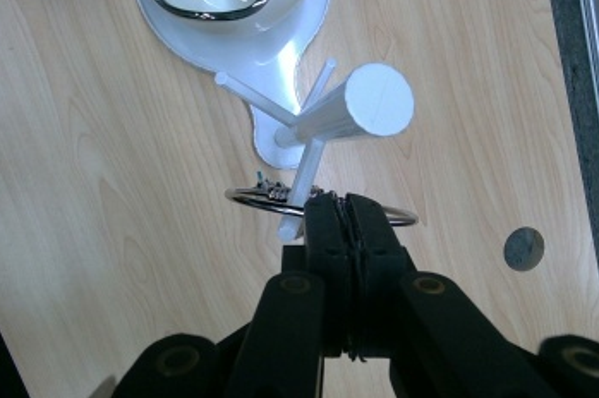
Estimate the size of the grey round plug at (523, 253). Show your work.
Real size ≈ 4.8 cm
Edges: (523, 227), (523, 270)
Size in pixels = 270 - 227 = 43 px
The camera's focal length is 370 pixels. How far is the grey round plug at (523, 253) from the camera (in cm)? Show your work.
Distance from the camera = focal length * real size / size in pixels = 370 * 4.8 / 43 = 41.3 cm
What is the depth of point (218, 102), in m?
0.34
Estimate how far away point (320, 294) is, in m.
0.07
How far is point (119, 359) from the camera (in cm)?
34.8
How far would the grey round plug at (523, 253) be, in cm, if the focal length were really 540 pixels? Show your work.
Distance from the camera = focal length * real size / size in pixels = 540 * 4.8 / 43 = 60.3 cm
